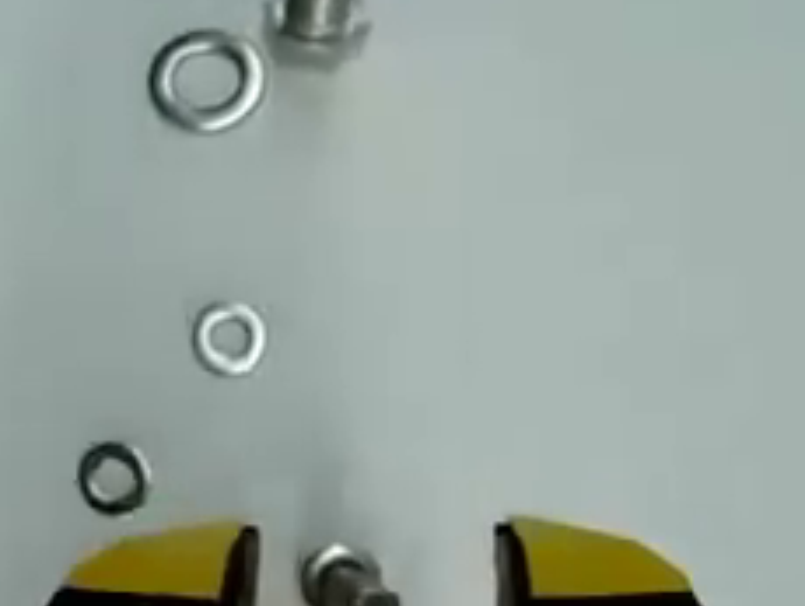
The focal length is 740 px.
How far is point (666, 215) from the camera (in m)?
0.23
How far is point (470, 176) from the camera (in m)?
0.23
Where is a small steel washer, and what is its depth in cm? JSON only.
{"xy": [204, 43], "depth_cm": 23.2}
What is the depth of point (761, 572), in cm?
18.4
